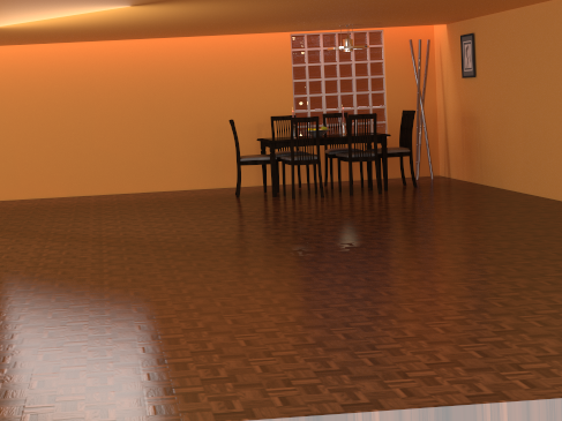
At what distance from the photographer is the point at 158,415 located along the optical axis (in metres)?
3.38

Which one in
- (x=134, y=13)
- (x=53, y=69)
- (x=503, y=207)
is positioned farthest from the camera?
(x=53, y=69)

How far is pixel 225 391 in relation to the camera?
3.64 m

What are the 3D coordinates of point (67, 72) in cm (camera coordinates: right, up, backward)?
(-239, 155, -1125)

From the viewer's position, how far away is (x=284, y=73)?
38.4ft

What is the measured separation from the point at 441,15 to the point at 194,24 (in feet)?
8.03

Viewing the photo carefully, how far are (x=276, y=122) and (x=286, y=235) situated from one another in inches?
152

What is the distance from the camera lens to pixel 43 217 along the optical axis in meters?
9.40

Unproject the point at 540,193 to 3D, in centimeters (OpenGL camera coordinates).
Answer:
(230, 17, -949)

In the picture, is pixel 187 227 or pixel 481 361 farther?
pixel 187 227

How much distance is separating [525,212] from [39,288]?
423cm

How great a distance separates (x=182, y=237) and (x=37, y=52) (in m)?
4.46

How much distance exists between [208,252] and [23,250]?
141 cm

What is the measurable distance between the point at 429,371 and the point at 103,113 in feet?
26.7

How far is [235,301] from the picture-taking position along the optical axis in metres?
5.21

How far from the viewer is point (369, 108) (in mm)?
11923

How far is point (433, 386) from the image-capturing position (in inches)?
144

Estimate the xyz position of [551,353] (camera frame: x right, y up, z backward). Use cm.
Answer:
(101, -53, -406)

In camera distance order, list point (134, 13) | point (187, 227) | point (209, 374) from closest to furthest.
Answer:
point (209, 374), point (134, 13), point (187, 227)

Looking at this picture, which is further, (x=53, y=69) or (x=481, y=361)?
(x=53, y=69)

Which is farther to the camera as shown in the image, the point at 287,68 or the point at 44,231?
the point at 287,68

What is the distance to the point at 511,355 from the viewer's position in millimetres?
4037

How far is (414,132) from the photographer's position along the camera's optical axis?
1203cm
